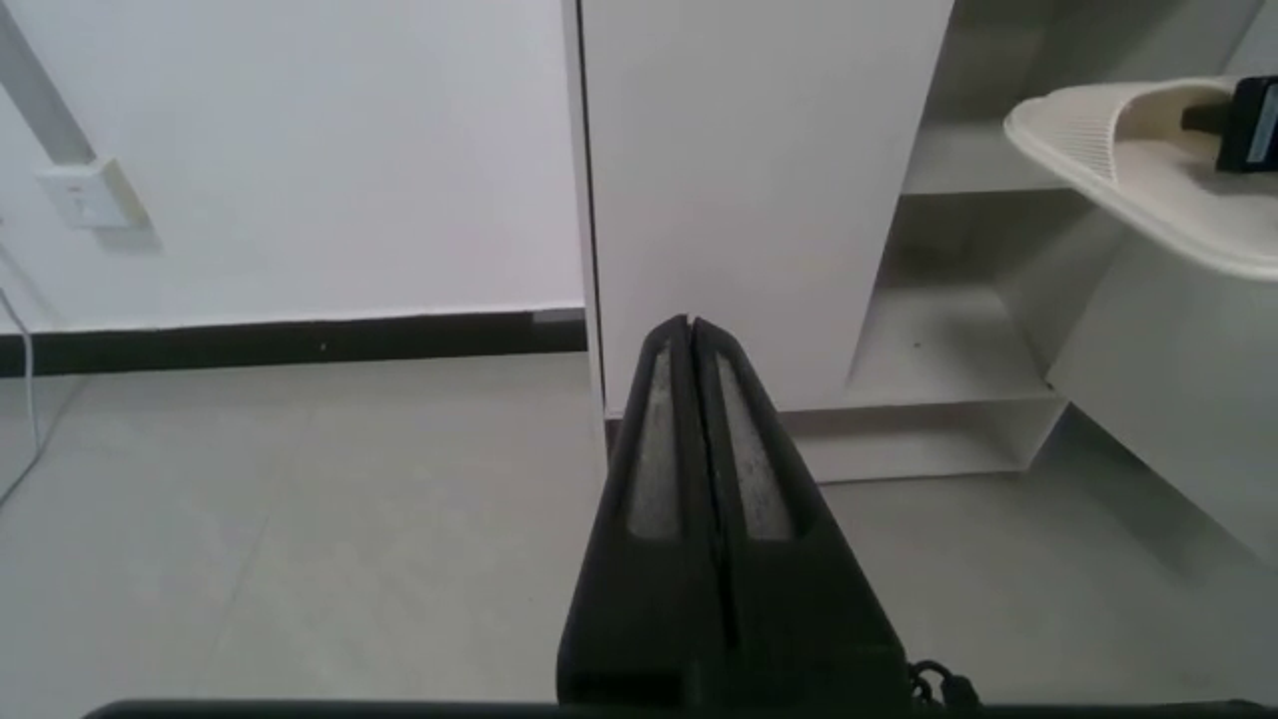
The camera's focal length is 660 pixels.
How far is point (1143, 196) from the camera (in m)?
0.27
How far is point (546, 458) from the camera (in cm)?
63.5
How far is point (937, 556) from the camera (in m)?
0.57
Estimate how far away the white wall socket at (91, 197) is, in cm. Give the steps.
Actual span ≈ 5.6 cm
Endpoints: (86, 167), (96, 226)
Span in the image = √((96 − 86)² + (226 − 167)²) = 60 px
Distance = focal length × actual span ÷ span in the image = 660 × 5.6 ÷ 60 = 61.6 cm
